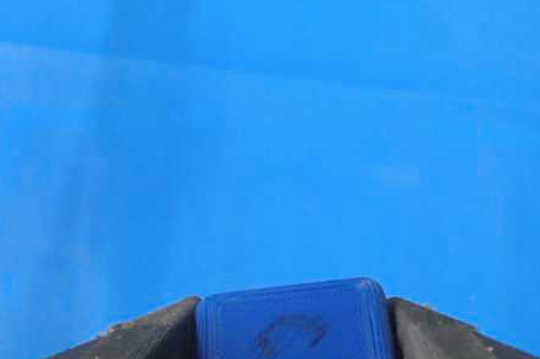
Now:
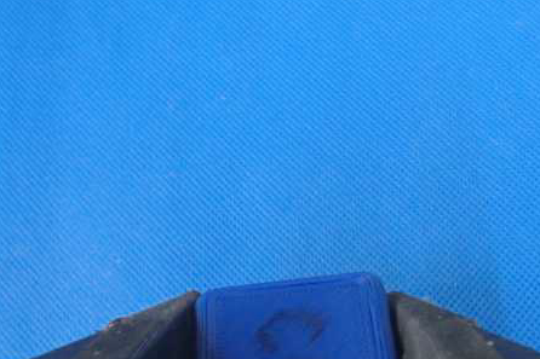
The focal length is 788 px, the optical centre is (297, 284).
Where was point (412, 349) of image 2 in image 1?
on the gripper
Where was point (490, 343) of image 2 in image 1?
on the gripper
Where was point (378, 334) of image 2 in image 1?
moved
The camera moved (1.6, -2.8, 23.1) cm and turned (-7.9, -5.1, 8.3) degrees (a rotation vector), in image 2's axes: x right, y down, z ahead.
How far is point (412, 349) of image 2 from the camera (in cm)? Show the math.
Same point in image 1: it moves with the camera, so can't triangulate
Depth by eye ≈ 12.9 cm
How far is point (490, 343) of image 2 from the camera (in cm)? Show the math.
Same point in image 1: it moves with the camera, so can't triangulate
Depth by eye ≈ 11.9 cm
